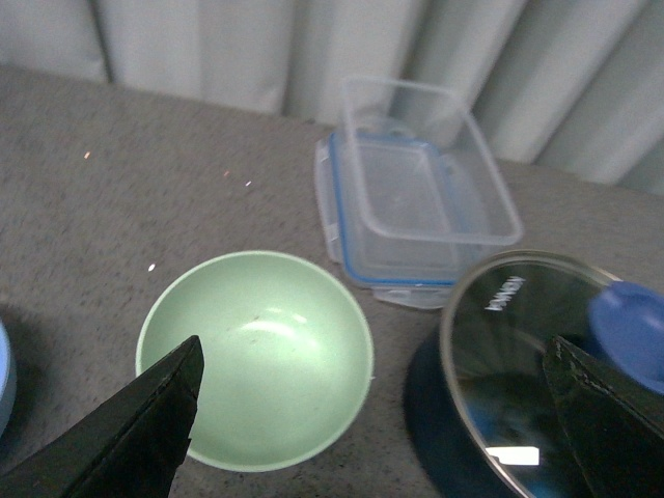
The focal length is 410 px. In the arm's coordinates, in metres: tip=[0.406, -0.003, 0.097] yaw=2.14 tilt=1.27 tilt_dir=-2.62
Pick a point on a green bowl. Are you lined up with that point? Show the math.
Green bowl: at (254, 358)
Going straight down, the gripper lands: below the picture
Offset right in the picture ≈ -0.033 m
Offset up in the picture ≈ 0.088 m
Picture right, in the arm's axes = (cos(yaw), sin(yaw)) = (cos(2.14), sin(2.14)) = (-0.539, 0.842)
Picture up, in the arm's axes = (-sin(yaw), cos(yaw)) = (-0.842, -0.539)
Move = offset right × picture right + offset up × picture up = -0.033 × (-0.539, 0.842) + 0.088 × (-0.842, -0.539) = (-0.056, -0.075) m
Target = tip + move = (0.406, -0.003) + (-0.056, -0.075) = (0.350, -0.078) m
Distance to move = √((-0.056)² + (-0.075)²) = 0.094 m
Lined up (within 0.02 m)? 0.094 ≥ 0.02, so no
